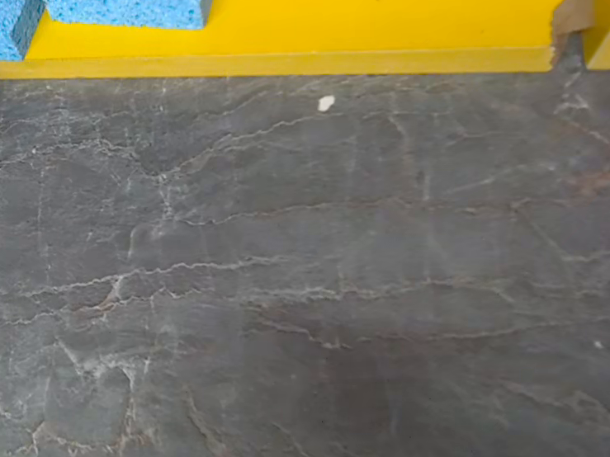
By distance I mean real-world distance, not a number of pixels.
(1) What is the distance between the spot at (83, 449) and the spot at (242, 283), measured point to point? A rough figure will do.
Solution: Around 8 cm.
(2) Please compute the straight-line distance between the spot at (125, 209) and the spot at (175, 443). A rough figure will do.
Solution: Around 9 cm.
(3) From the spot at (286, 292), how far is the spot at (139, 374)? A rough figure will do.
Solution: Around 6 cm.
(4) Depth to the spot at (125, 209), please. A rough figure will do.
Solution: Around 21 cm.
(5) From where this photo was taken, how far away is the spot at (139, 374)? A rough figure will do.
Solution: Around 19 cm.
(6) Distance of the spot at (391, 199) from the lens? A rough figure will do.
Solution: Around 22 cm.
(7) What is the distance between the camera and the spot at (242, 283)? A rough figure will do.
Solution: Around 20 cm.
